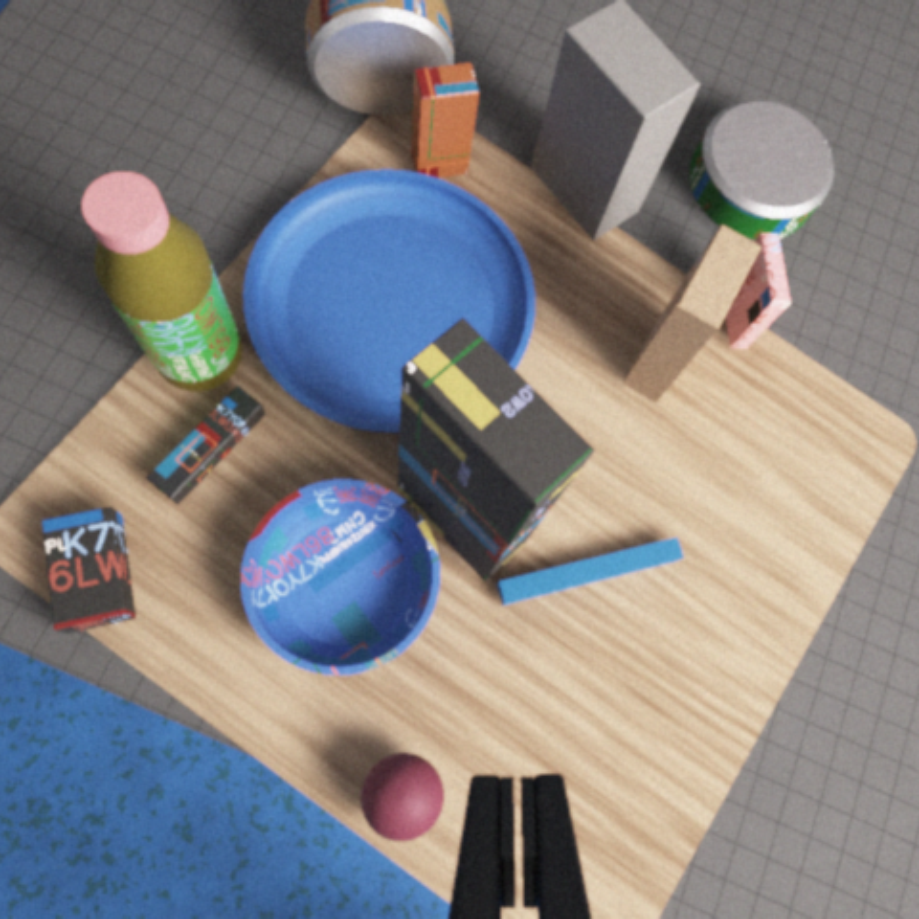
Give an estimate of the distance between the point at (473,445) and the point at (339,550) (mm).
178
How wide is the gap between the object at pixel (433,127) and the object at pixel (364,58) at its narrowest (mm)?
22
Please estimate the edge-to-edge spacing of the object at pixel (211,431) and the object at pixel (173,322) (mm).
12
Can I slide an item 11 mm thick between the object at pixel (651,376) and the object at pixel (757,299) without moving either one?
yes
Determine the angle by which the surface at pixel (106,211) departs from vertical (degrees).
90
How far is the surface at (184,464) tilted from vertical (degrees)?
89
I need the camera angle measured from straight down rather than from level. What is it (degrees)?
17
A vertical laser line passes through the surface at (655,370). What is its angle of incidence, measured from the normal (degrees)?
90
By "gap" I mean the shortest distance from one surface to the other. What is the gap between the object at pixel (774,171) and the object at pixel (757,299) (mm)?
34
